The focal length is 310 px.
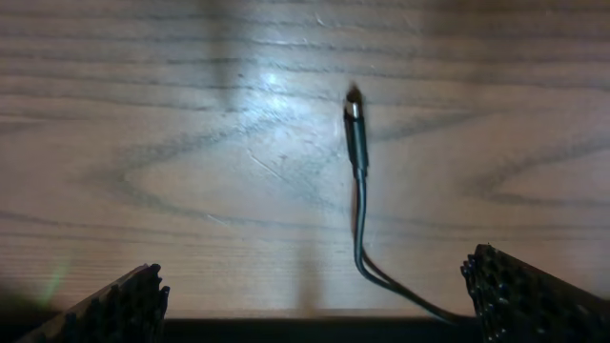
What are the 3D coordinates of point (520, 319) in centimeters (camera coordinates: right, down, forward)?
(5.1, 3.5, 7.2)

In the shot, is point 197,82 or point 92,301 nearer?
point 92,301

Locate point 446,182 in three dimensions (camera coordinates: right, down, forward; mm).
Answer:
(76, 7, 163)

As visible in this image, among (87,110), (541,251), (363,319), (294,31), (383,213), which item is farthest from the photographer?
(363,319)

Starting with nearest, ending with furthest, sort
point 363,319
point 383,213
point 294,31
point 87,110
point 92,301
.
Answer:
point 92,301 → point 294,31 → point 87,110 → point 383,213 → point 363,319

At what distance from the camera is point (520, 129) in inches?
5.54

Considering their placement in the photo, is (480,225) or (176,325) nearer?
(480,225)

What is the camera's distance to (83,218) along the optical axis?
184 mm

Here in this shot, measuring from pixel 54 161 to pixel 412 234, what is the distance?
7.96 inches

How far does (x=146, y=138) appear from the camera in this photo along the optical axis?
145mm

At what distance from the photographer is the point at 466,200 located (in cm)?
17.2

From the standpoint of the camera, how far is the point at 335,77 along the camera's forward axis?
12.5cm

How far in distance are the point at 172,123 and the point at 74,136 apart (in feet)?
0.160

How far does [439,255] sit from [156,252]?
19.0 centimetres

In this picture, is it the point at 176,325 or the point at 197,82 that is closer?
the point at 197,82

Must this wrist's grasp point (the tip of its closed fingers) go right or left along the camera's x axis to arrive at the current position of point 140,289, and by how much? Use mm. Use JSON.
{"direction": "left", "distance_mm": 45}

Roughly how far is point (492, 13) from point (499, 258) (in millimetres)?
85

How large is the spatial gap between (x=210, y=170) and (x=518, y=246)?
199 mm

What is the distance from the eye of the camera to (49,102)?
5.22 inches

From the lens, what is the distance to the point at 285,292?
0.241 meters

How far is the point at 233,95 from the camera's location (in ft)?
0.428

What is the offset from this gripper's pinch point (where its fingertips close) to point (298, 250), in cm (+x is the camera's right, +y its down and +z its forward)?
(-0.2, 1.8, 10.9)

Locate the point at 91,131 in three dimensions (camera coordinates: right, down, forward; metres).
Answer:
(-0.098, -0.018, 0.143)

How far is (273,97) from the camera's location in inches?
5.17

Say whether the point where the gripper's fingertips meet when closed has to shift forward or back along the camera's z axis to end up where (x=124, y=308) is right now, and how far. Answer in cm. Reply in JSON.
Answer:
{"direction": "back", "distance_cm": 1.7}

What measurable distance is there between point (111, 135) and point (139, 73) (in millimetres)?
38

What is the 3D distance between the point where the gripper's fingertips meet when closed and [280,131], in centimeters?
7.2
